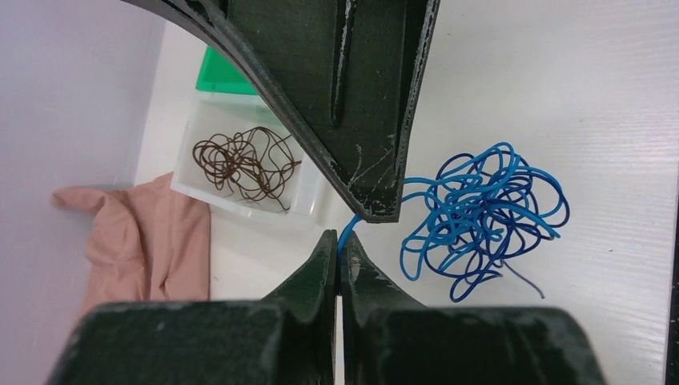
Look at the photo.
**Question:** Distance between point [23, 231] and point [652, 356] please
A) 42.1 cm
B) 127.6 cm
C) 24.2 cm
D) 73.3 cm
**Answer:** D

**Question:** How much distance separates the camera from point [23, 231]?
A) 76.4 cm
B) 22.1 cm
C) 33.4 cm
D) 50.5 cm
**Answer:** D

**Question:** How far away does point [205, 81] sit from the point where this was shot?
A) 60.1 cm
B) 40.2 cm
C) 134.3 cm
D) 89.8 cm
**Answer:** B

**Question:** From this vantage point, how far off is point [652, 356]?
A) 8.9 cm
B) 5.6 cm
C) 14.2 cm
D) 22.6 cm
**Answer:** D

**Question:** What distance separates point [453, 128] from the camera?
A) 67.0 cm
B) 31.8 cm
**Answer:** B

